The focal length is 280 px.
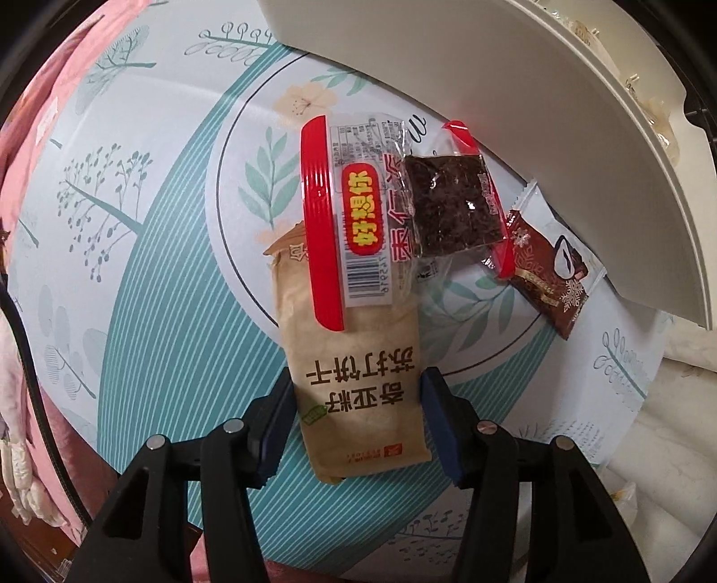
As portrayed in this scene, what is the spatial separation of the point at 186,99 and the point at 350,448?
0.177 metres

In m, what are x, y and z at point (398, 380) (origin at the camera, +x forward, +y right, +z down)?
(0.097, 0.015, 0.028)

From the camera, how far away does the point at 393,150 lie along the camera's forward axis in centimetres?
8.4

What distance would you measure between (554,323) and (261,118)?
164 millimetres

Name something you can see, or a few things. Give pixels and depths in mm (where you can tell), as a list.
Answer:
- dark cake packet (452, 201)
- patterned tablecloth (156, 314): 97 mm
- brown cracker packet (358, 358): 96 mm
- brown sachet (547, 277): 105 mm
- red-striped packet (354, 219)

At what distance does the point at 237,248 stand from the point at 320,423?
2.92 inches

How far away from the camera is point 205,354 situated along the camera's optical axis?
3.98 inches

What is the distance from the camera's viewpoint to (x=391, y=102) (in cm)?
9.7

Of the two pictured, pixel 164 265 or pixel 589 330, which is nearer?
pixel 164 265

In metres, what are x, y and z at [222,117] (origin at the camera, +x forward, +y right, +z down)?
(0.091, -0.059, -0.082)

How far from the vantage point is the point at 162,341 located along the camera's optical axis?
0.099m

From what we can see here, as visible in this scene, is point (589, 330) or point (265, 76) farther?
point (589, 330)

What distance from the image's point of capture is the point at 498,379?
0.369ft

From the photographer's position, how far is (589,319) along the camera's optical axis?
0.378 ft

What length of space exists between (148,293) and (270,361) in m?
0.064

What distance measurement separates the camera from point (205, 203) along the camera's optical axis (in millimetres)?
95

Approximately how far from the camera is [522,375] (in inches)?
4.48
